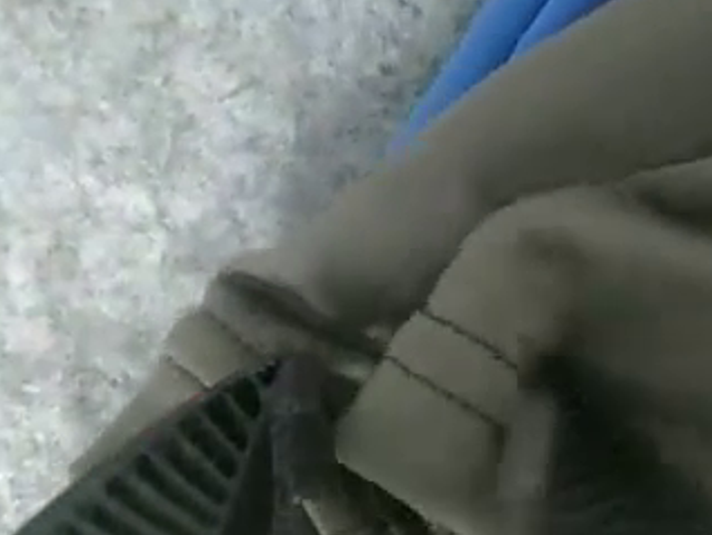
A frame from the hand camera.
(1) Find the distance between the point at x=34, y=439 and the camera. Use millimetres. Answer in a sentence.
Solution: The point at x=34, y=439 is at a depth of 189 millimeters.
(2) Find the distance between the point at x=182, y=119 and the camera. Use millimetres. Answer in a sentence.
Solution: The point at x=182, y=119 is at a depth of 160 millimeters.
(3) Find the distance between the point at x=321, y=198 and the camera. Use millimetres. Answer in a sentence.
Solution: The point at x=321, y=198 is at a depth of 165 millimeters.
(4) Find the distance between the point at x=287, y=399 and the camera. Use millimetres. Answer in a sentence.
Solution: The point at x=287, y=399 is at a depth of 123 millimeters.
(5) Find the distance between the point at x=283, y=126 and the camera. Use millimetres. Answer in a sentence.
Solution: The point at x=283, y=126 is at a depth of 160 millimeters.
